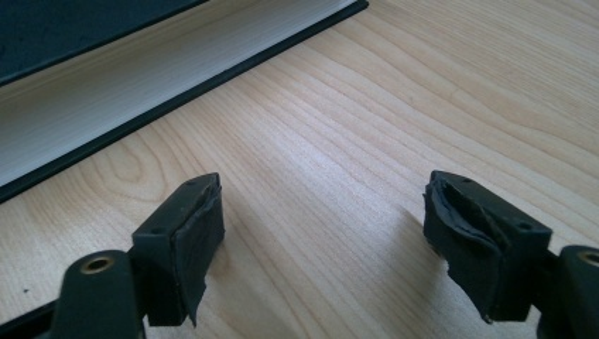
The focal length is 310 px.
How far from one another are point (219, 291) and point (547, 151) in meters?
0.134

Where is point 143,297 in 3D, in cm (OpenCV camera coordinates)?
(-3.1, 2.6, 6.2)

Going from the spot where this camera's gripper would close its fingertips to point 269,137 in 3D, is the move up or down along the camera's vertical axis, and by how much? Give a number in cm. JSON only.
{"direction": "up", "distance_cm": 1.9}

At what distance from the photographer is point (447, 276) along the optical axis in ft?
0.321

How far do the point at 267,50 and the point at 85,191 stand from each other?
98 millimetres

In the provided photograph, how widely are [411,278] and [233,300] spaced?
0.056 m

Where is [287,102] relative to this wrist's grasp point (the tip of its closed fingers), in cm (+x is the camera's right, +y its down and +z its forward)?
(-1.4, -3.6, 2.2)

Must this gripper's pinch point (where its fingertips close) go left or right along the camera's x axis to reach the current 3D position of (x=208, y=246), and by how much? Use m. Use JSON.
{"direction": "left", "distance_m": 0.032}

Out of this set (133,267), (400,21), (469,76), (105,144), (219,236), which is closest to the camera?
(133,267)

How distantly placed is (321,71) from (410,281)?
97mm

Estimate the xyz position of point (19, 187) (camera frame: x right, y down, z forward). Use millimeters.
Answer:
(-102, 6, 111)

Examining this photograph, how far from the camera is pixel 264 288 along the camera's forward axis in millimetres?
96

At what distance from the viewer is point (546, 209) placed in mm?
109

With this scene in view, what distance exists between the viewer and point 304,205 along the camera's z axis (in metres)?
0.110

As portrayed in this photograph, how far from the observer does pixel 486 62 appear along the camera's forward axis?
0.481ft

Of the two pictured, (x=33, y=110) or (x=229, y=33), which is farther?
(x=229, y=33)

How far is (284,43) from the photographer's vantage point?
15.0 cm

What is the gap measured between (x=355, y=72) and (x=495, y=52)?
0.072m

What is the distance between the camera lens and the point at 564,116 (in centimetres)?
13.0

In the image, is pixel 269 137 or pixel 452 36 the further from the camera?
pixel 452 36

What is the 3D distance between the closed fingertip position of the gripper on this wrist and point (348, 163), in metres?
0.015

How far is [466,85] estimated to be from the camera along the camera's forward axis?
0.139 m

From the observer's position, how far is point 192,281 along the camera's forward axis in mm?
69

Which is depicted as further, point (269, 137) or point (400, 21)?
point (400, 21)

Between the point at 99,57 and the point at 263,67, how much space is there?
67 mm

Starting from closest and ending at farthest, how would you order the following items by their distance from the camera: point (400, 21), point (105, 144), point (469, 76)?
point (105, 144) < point (469, 76) < point (400, 21)

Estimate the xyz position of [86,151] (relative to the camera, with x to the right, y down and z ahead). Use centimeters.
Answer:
(-8.3, -0.7, 11.9)
